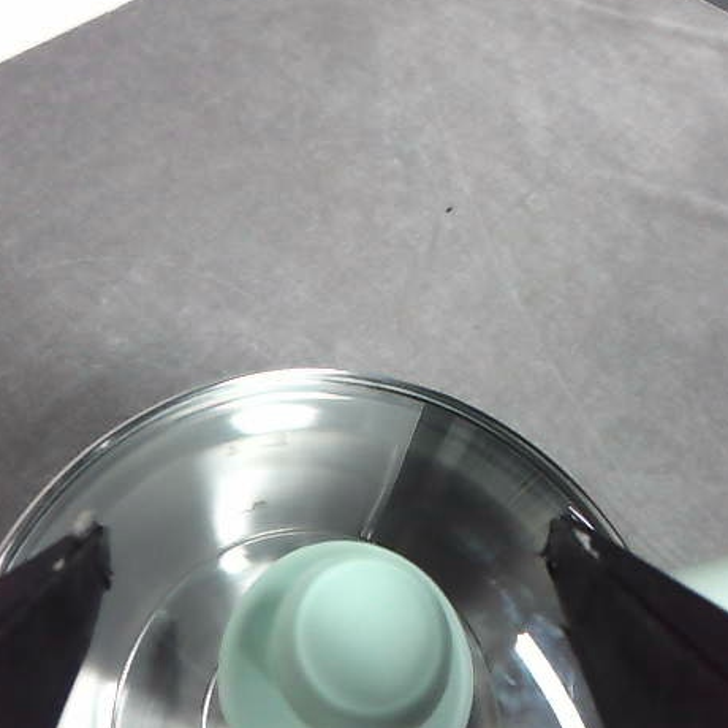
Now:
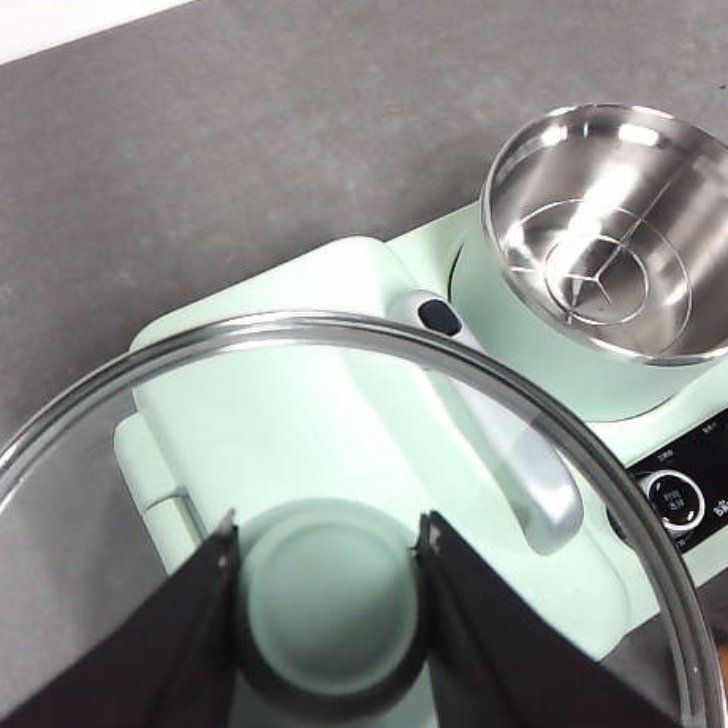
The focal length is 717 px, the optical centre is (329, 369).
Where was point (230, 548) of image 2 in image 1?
on the gripper
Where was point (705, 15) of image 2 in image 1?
[401, 117]
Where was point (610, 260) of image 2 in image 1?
hidden
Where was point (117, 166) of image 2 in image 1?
out of view
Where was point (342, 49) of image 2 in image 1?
out of view
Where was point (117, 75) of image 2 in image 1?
out of view
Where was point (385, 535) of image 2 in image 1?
moved
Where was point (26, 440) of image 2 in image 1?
moved
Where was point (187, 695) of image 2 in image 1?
on the gripper
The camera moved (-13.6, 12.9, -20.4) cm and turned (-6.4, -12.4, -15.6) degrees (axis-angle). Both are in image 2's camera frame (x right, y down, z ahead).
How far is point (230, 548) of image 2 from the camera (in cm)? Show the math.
In image 1: it moves with the camera, so can't triangulate
Estimated depth ≈ 10.9 cm
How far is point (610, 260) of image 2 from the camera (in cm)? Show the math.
In image 1: hidden, so can't triangulate
Estimated depth ≈ 43.1 cm
